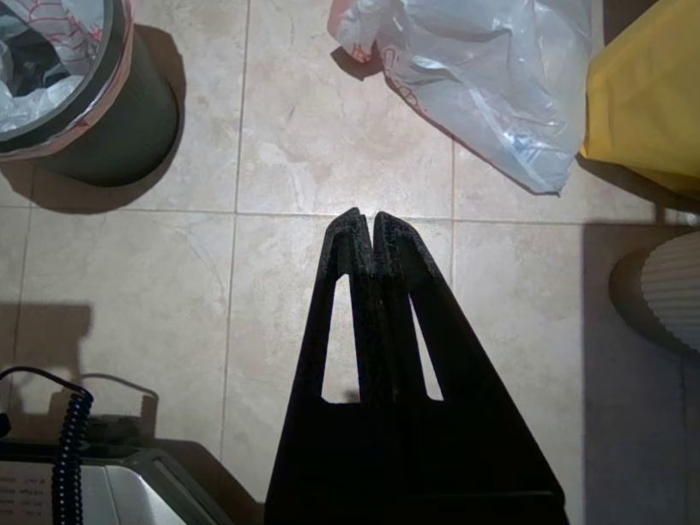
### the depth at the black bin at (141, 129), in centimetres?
67.9 centimetres

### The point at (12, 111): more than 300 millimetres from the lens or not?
yes

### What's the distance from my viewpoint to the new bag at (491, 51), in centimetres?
64.3 centimetres

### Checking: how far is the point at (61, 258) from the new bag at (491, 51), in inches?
25.2 inches

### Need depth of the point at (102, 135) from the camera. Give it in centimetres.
61.1 centimetres

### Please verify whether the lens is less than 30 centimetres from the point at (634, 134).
no

